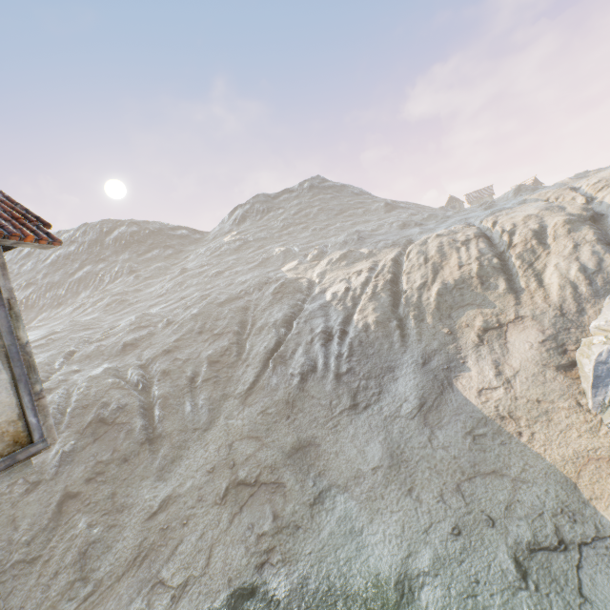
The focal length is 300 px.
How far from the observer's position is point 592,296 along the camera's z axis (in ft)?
61.8

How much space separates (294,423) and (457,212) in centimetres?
5515

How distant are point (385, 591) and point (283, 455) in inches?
334

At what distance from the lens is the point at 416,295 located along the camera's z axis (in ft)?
90.1

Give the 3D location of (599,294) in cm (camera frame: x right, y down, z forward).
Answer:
(1806, -61, 1867)

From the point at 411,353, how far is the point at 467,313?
5539 millimetres

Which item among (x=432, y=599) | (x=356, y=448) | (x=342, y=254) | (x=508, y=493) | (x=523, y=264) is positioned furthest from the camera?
(x=342, y=254)

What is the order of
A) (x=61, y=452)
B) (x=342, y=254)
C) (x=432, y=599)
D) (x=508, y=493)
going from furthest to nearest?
(x=342, y=254) → (x=61, y=452) → (x=508, y=493) → (x=432, y=599)

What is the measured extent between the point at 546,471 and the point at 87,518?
22368 mm

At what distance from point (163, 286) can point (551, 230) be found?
61433 millimetres

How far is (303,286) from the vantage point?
40125 mm

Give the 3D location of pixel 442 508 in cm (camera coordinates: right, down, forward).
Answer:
(562, 830, 1245)

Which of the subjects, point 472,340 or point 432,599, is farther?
point 472,340

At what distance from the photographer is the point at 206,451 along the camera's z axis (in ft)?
63.9

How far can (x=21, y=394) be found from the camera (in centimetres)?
417

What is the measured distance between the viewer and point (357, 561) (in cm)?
1162

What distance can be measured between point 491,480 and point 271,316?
24.9 m

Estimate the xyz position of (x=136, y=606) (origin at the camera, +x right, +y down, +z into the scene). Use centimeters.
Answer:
(-674, 1209, 1222)

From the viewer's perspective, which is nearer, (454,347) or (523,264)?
(454,347)

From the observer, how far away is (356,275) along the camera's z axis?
36.8 m

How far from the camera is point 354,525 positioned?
1309cm

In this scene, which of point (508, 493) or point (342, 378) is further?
point (342, 378)

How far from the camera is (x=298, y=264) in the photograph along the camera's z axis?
5169 centimetres
